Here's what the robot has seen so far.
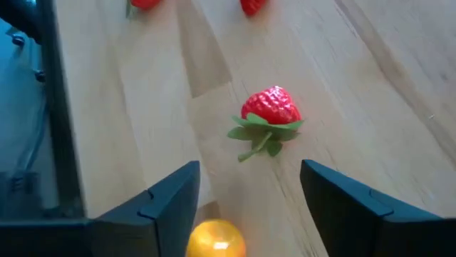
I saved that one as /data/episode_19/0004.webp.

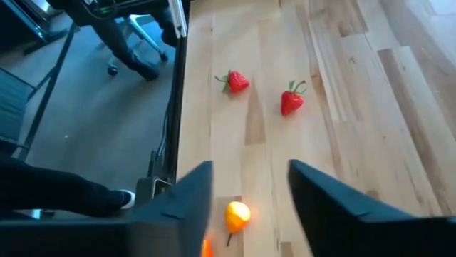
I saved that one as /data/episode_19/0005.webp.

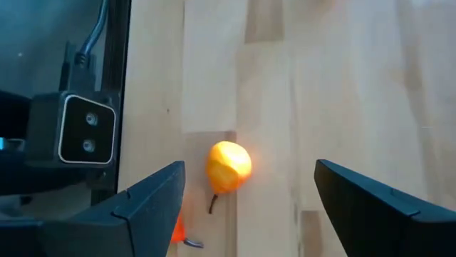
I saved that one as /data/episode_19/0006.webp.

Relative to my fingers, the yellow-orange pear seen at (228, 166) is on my left.
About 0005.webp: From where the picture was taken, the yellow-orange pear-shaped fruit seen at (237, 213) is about 265 millimetres away.
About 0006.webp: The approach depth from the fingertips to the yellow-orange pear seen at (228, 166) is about 29 millimetres.
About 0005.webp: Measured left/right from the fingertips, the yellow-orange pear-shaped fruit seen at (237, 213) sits 5 millimetres to the left.
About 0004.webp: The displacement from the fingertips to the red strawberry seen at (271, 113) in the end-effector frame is 9 millimetres to the right, 21 millimetres up and 18 millimetres forward.
